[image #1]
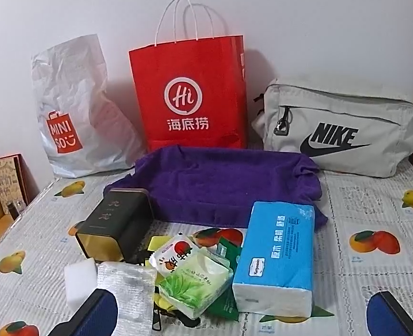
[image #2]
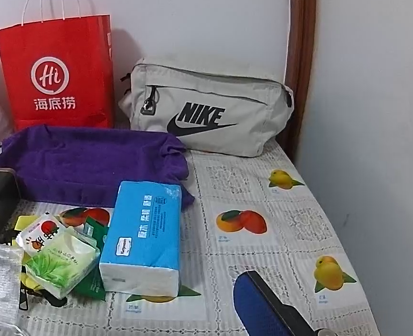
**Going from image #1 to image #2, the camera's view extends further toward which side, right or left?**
right

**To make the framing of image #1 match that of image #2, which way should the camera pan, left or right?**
right

